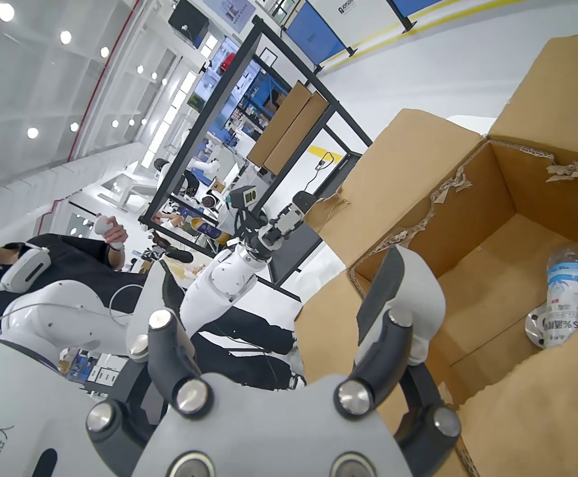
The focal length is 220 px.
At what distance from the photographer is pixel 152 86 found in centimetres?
412.7

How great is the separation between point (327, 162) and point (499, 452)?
211.7cm

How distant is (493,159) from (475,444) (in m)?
0.297

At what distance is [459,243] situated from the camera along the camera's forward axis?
32.3 centimetres

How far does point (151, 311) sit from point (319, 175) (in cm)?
209.1

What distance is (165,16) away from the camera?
335.1cm

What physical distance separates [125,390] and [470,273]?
0.420 metres

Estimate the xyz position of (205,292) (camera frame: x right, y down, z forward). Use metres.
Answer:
(-0.176, 0.124, 0.493)

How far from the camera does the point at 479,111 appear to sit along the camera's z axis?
106.0 centimetres

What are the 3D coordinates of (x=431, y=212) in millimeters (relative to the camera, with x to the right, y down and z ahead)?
(201, -34, 291)

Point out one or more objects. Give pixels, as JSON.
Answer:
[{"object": "small metal disc", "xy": [536, 328]}, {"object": "bottle", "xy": [562, 289]}]

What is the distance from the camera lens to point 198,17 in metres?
2.651

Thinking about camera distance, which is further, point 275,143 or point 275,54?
point 275,54

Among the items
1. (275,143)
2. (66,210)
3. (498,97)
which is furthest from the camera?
(66,210)

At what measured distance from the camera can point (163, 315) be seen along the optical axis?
78 millimetres

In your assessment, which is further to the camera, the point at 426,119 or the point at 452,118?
the point at 452,118

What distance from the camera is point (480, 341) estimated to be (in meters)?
0.275

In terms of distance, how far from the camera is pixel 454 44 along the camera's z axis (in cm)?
142.5
